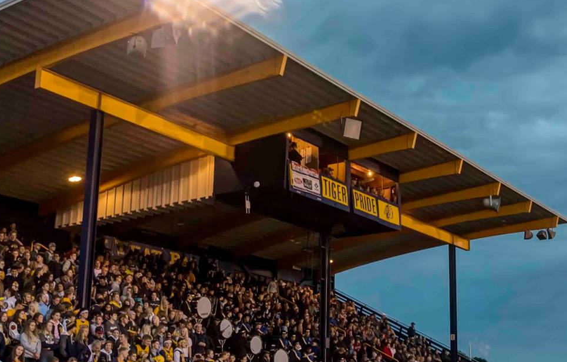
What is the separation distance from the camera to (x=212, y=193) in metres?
25.5

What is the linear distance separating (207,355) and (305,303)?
11839mm

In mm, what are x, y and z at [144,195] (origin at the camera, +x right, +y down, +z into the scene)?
(-4603, 520, 27323)

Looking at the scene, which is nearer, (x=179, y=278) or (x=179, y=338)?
(x=179, y=338)

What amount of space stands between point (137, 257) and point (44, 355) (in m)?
13.4

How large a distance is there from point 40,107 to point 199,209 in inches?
391

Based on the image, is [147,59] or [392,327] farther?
[392,327]

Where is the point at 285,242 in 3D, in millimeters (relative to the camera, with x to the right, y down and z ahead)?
(144, 2883, 36994)

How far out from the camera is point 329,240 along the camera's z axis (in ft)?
99.5

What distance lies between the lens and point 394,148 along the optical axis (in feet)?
86.2

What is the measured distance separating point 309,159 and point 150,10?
985 centimetres

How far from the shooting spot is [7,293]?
20704 millimetres

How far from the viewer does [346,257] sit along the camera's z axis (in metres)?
40.4

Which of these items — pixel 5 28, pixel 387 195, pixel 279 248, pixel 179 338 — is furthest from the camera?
pixel 279 248

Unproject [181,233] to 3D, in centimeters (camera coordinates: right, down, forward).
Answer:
(-434, 232, 3484)

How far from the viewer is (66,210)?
30182 millimetres

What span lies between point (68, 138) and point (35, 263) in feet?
12.5

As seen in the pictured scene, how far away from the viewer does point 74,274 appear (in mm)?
25513

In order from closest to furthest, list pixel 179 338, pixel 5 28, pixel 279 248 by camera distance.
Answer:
pixel 5 28 < pixel 179 338 < pixel 279 248

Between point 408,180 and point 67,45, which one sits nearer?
point 67,45

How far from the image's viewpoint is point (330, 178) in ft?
87.1

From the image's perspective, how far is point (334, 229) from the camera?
3002 centimetres

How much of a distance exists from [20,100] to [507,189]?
732 inches
